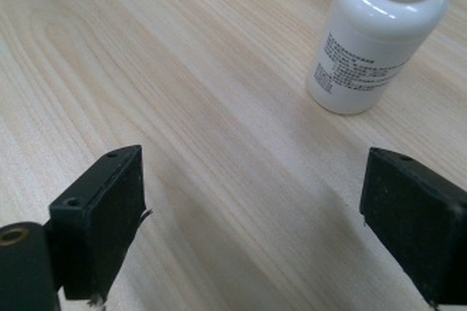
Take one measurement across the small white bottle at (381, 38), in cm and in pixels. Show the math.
Physical span: about 2.7 cm
Edges: (328, 21), (415, 49)
Span in the image = sqrt((415 - 328)^2 + (49 - 21)^2) = 91 px
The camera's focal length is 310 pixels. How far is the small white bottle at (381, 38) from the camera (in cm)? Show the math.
Distance from the camera = focal length * physical span / span in the image = 310 * 2.7 / 91 = 9.2 cm
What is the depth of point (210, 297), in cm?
10.4
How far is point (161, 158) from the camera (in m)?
0.124
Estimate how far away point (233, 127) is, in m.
0.128
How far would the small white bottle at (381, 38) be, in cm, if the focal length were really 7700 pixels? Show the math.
Distance from the camera = focal length * physical span / span in the image = 7700 * 2.7 / 91 = 228.5 cm
